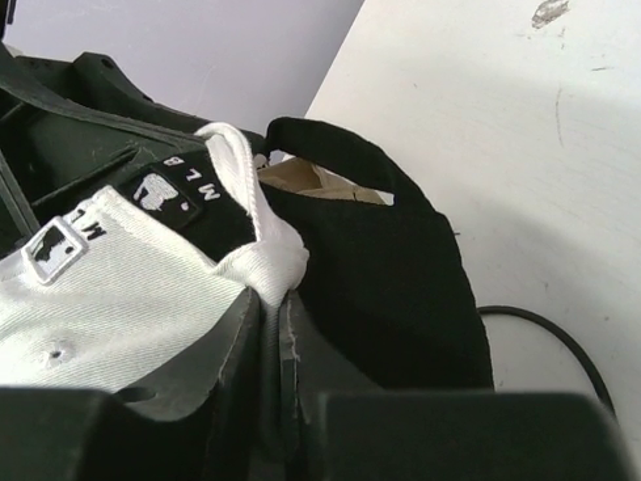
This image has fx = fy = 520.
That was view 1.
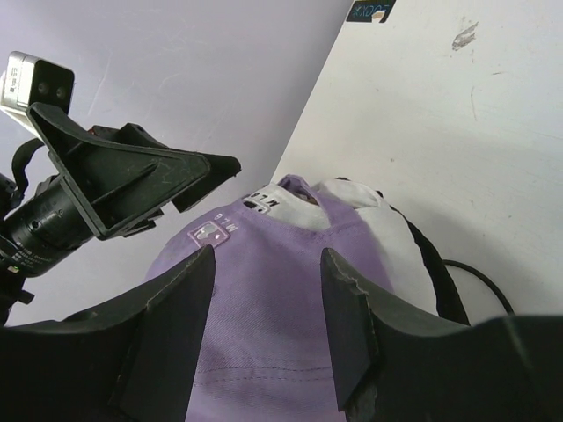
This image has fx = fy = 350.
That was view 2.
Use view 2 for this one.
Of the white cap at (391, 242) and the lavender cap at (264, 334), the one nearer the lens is the lavender cap.
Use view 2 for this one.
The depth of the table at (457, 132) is 35.8 cm.
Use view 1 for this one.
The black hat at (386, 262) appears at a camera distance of 14.4 cm.
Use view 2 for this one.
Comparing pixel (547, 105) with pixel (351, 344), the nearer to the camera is pixel (351, 344).
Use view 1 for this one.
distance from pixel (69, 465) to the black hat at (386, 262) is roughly 12.0 cm
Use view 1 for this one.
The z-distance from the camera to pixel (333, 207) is 15.2 cm.
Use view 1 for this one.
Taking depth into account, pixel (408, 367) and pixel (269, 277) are 4.3 cm apart.
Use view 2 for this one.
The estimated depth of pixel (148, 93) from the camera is 57.1 cm.
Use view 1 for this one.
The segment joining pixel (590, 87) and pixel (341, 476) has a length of 33.6 cm.
